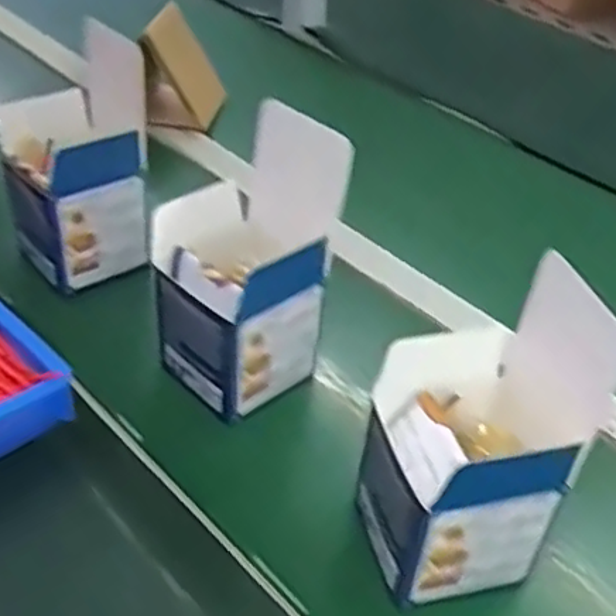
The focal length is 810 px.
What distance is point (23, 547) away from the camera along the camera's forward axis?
0.510 m

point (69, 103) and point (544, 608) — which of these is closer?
point (544, 608)

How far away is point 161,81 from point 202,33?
0.162 m

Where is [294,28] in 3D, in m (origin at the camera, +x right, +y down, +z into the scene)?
(-0.019, -0.392, 1.165)

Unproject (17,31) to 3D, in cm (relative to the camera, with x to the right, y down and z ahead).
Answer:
(-32.4, -30.8, 91.9)

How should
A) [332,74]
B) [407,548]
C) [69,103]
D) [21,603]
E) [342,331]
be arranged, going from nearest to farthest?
[407,548]
[21,603]
[69,103]
[342,331]
[332,74]

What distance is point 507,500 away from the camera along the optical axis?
41.1cm

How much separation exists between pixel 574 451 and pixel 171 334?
11.55 inches

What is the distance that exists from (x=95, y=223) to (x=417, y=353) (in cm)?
29.8

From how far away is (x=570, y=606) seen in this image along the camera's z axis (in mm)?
533

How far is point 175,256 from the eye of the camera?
0.550 m

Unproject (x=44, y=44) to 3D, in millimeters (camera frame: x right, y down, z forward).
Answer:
(-307, -306, 958)

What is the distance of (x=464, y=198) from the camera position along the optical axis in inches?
59.21

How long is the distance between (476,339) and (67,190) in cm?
34.3

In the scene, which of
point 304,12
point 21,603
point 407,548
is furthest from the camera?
point 304,12

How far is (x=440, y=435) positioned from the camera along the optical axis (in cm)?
44.9

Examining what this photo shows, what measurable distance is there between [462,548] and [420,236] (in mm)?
1179

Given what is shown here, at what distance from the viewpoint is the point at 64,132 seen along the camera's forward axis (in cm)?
70.9

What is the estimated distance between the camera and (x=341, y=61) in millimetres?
1247

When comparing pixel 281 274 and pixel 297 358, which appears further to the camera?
pixel 297 358

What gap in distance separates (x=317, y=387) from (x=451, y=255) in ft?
3.369

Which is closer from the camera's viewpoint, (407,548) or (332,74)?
(407,548)

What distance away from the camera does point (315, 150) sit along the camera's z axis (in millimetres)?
527
